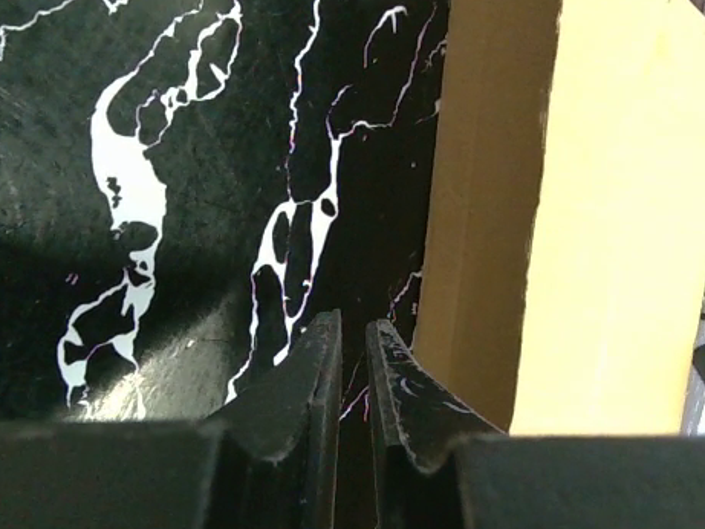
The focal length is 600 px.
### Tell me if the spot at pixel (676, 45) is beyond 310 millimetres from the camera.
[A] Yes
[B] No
B

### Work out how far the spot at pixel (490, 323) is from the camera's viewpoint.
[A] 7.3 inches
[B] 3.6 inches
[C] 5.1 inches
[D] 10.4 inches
A

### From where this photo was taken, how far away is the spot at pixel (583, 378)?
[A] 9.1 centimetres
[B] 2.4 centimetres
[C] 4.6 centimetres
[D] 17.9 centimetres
D

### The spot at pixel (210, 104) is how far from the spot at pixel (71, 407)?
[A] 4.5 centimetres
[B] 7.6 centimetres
B

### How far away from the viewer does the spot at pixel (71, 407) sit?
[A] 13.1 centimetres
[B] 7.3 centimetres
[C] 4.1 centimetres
A

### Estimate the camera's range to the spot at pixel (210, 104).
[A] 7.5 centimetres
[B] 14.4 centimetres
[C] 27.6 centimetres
B

